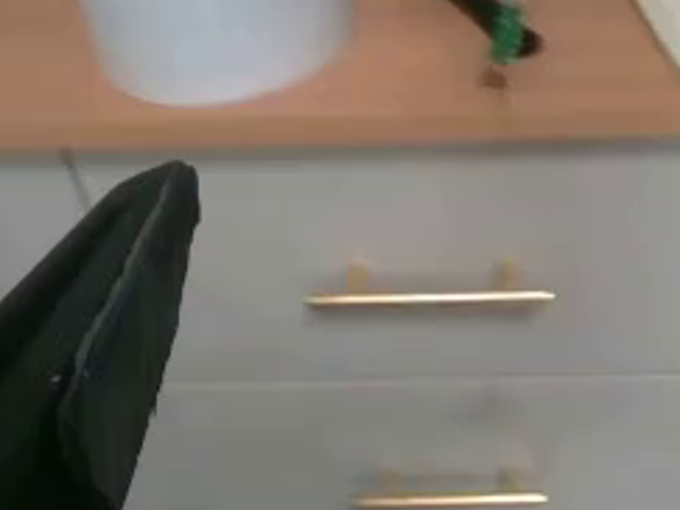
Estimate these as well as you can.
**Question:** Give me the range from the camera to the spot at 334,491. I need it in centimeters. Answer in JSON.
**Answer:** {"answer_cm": 76.5}

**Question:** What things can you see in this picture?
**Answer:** I can see grey drawers with gold-coloured handles, a wood-toned countertop, the bottom of a pale rounded object, a dark and green item, part of a pale object at the top right corner, and a black gripper part.

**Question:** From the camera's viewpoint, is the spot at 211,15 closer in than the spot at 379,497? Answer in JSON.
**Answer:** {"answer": true}

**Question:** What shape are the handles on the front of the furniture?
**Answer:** They are long, thin straight bars held out on two short posts.

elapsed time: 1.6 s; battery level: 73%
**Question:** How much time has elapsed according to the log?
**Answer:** 1.6 seconds

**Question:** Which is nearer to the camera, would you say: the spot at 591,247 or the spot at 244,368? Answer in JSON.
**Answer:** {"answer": "spot at 591,247"}

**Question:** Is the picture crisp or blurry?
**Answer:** Fairly blurry and soft.

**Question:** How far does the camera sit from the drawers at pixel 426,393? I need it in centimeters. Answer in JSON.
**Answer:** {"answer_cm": 65.8}

